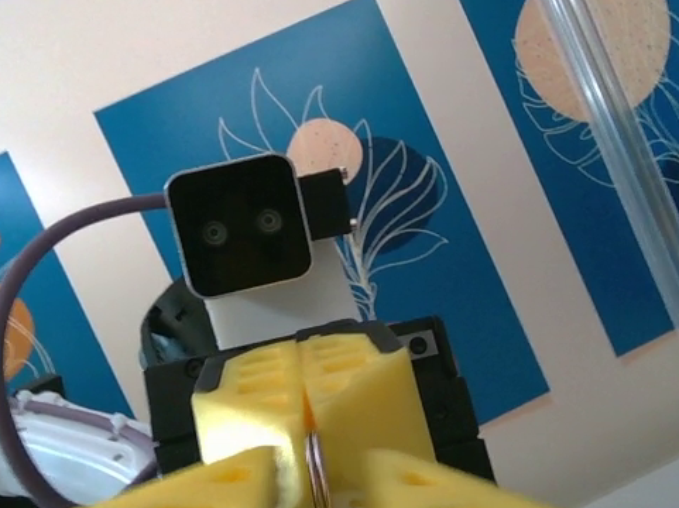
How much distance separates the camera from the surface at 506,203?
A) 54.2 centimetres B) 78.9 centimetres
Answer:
B)
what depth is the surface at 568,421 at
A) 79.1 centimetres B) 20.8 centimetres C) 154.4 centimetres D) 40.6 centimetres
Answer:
A)
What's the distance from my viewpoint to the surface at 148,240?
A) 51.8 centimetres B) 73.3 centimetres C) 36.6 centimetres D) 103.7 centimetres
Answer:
B)
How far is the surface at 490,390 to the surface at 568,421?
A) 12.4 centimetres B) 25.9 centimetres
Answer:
A)
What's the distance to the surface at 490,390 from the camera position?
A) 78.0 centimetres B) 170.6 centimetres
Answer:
A)
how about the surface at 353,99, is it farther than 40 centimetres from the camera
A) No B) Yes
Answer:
B)
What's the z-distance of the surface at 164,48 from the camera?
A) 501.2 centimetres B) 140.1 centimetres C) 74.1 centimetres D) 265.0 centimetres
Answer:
C)
